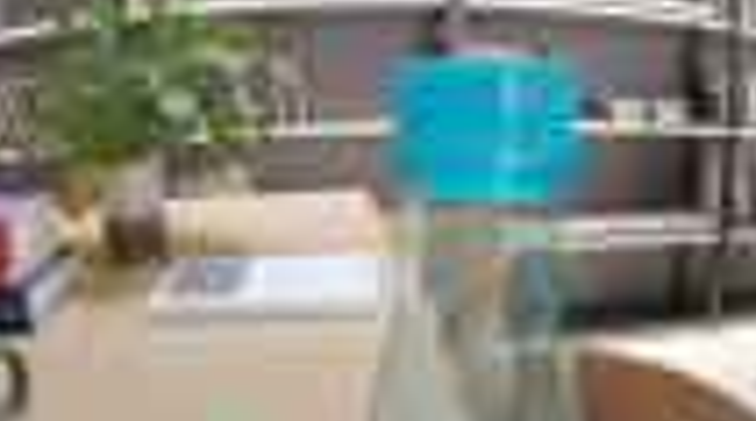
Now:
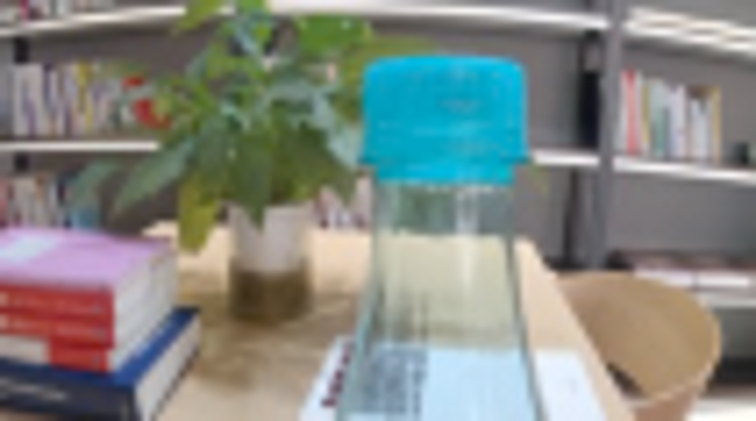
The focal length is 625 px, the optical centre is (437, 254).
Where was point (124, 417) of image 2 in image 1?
[19, 318]
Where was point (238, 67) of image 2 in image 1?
[99, 59]
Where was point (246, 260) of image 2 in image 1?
[113, 212]
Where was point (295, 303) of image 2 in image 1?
[155, 245]
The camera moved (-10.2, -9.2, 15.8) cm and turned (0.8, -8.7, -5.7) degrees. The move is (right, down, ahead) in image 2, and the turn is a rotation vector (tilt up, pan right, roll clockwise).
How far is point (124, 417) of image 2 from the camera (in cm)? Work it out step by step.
In image 1: (19, 318)
Lens distortion: too large to triangulate
Depth: about 43.5 cm
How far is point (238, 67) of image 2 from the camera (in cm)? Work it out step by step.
In image 1: (99, 59)
Lens distortion: too large to triangulate
Depth: about 63.4 cm
